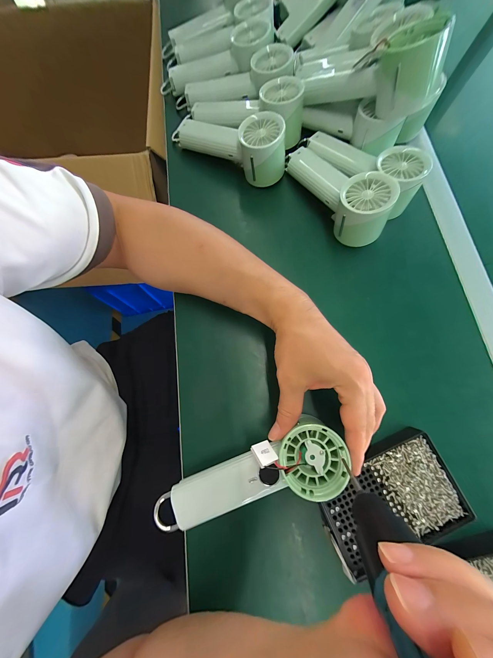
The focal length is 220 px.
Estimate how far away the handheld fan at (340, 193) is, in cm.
29.3
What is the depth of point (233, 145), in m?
0.29
